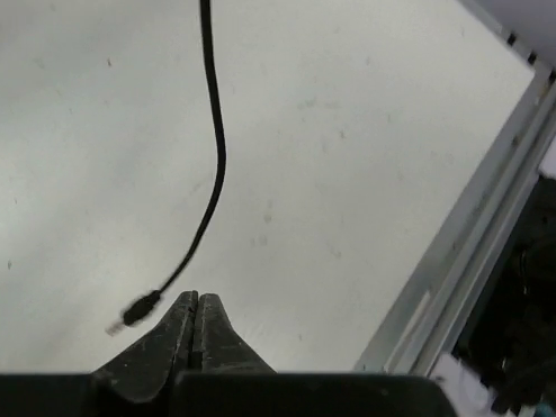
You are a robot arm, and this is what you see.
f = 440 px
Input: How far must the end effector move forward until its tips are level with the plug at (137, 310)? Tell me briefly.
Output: I'd say 56 millimeters.
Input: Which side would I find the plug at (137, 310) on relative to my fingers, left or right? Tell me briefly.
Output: Left, as far as I can tell.
